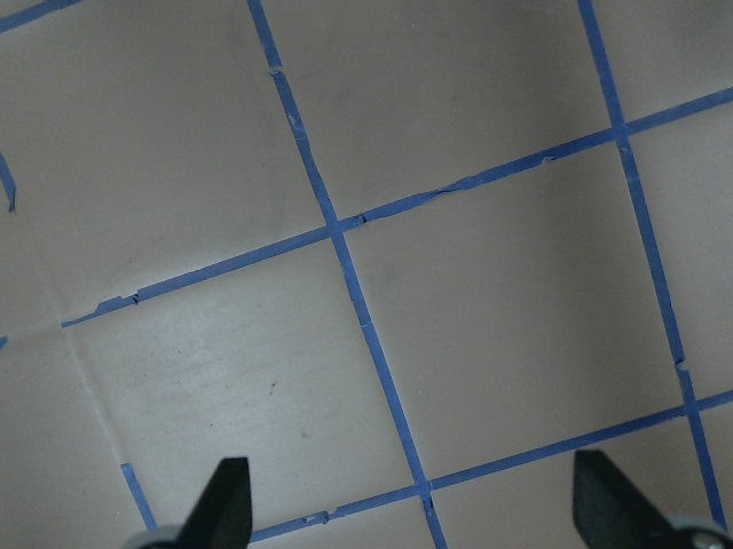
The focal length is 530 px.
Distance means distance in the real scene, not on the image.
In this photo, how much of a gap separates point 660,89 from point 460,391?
0.290 metres

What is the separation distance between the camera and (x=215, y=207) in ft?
1.447

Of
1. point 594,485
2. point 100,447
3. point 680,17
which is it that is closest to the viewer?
point 594,485

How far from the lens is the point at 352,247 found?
0.442 m

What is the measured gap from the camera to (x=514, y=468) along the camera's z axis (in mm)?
467

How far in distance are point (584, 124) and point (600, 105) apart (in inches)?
0.71

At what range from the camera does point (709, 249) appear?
431 millimetres

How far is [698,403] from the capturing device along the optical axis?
452 millimetres

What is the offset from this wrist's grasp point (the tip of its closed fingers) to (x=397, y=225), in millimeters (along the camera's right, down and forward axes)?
(12, -98, 278)

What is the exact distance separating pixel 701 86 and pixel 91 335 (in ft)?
1.772

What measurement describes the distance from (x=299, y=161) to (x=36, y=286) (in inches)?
9.95

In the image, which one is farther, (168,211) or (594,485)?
(168,211)

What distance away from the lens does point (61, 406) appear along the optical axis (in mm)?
473

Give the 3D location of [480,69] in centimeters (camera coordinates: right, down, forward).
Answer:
(8.7, -16.1, 41.6)

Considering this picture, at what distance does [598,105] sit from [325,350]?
0.296 m

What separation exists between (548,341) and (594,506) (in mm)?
332

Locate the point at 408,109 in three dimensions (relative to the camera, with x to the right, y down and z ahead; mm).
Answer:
(31, -131, 423)

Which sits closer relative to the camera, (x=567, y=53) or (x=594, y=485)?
(x=594, y=485)

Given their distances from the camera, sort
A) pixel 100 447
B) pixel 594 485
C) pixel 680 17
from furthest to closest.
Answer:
pixel 100 447, pixel 680 17, pixel 594 485

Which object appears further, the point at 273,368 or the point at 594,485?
the point at 273,368

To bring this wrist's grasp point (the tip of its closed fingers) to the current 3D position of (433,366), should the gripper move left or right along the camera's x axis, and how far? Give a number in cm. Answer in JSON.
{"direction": "right", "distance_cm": 4.3}

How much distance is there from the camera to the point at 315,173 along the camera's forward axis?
43.4cm

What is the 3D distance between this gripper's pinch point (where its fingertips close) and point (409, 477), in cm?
33.6

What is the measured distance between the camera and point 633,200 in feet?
1.403

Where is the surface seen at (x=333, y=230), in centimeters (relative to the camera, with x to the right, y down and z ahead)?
(-2.9, -3.7, 44.0)

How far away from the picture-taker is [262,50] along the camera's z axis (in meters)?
0.420

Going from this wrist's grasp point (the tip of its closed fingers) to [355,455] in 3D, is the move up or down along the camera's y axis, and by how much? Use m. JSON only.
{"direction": "down", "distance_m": 0.103}
